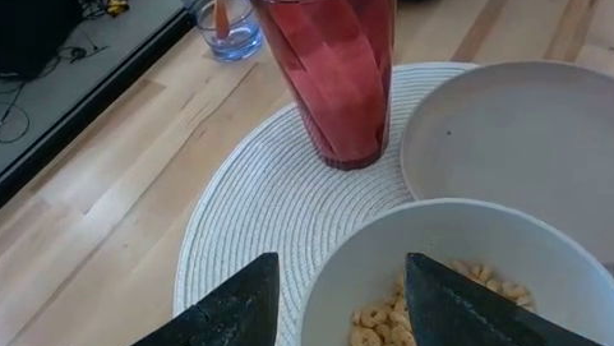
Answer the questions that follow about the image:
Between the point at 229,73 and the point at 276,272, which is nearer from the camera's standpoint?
the point at 276,272

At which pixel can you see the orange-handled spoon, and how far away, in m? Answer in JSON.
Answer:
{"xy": [220, 3], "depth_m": 0.428}

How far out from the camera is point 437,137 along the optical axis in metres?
0.339

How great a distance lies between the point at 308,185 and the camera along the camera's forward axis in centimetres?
34.2

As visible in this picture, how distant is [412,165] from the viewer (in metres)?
0.324

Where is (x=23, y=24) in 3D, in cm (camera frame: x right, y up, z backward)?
(-143.5, 74.8, -211.1)

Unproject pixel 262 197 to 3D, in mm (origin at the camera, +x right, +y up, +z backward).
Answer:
(-37, -20, -345)

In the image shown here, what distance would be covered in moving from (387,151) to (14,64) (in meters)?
2.402

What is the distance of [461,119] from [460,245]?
144 millimetres

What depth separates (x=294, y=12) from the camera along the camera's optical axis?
8.80 inches

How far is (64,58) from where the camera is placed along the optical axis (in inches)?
88.19

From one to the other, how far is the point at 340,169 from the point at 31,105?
7.267ft

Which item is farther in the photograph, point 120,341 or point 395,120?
point 395,120

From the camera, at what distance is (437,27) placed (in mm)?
432

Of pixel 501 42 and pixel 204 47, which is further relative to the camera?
pixel 204 47

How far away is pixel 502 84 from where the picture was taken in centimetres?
34.8

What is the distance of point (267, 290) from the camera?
84 millimetres

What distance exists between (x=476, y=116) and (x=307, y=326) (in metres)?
0.231
